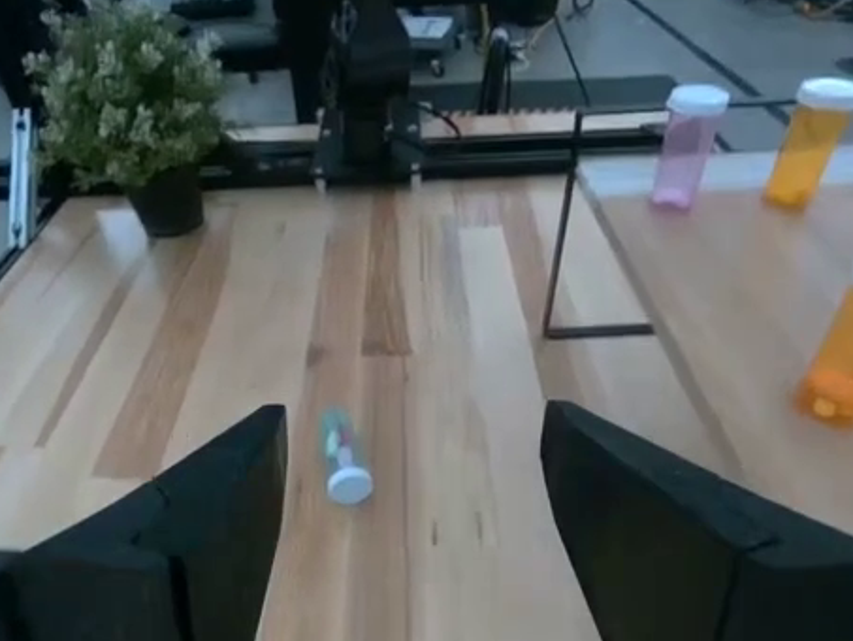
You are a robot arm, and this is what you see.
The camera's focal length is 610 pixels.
Quick question: does the pink bottle need to move left to line up with the motionless gripper?
Answer:
Yes
Will moving the gripper forward by 0.45 meters undershoot the pink bottle at the fingertips?
Answer:
No
